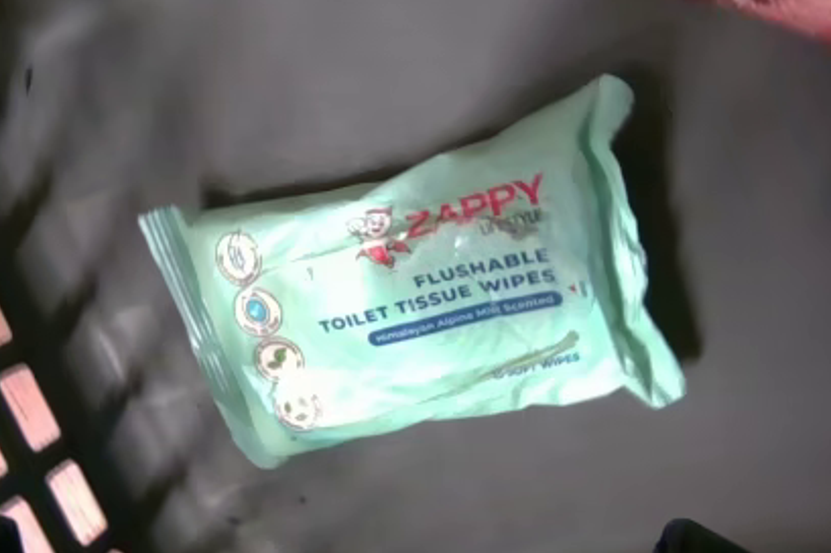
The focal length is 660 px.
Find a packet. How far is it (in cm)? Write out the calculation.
Pixel: (401, 301)
Opposite edges: (202, 369), (637, 239)
Apparent span = √((637 − 202)² + (369 − 239)²) = 454 px
True span ≈ 11.8 cm
Depth = focal length × true span ÷ apparent span = 660 × 11.8 ÷ 454 = 17.2 cm
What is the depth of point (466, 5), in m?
0.17
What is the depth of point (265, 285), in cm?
17.3
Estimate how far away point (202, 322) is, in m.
0.18
